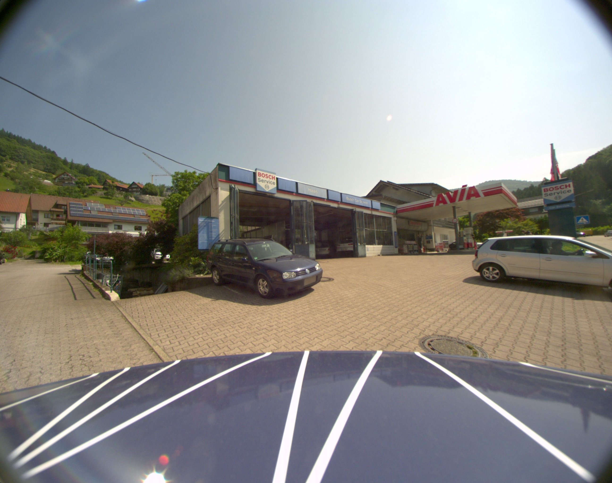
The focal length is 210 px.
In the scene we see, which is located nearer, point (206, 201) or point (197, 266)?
point (197, 266)

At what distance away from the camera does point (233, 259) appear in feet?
20.7

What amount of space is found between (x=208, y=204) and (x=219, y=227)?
7.73ft

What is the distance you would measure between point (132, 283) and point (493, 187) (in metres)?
26.1

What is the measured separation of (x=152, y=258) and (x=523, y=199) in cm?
9437

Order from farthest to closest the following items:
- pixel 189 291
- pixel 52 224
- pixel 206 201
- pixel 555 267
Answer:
pixel 52 224, pixel 206 201, pixel 189 291, pixel 555 267

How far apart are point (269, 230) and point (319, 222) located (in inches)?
359

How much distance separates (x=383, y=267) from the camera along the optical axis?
1114cm

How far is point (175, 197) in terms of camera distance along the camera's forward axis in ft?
129

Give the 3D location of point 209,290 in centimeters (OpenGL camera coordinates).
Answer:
(-331, -157, -725)

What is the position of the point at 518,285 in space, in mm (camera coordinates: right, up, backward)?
(6722, -1333, -6831)

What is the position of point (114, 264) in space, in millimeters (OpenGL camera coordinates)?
(-13356, -1416, -14879)

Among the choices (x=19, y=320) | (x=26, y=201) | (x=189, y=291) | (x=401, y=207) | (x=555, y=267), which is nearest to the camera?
(x=19, y=320)

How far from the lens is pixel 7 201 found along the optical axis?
45.0 meters

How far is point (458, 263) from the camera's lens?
11539mm

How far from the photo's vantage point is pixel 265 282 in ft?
16.8

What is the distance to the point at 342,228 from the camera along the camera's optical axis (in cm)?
2595

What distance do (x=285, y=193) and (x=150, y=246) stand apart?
1076 centimetres

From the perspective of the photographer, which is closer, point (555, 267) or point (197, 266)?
point (555, 267)

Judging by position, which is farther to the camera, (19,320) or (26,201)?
(26,201)

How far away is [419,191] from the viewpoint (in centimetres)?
2574

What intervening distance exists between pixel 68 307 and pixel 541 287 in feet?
42.7

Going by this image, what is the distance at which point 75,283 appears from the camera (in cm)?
966
